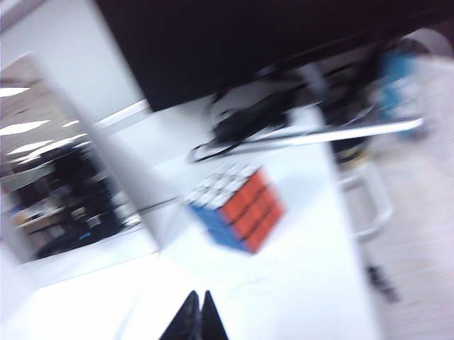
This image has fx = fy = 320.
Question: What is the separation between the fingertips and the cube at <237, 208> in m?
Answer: 0.168

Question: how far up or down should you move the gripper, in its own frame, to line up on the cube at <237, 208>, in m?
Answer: down 0.083

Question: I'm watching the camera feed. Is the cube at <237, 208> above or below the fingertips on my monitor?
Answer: above

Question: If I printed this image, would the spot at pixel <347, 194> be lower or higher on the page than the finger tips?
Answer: higher

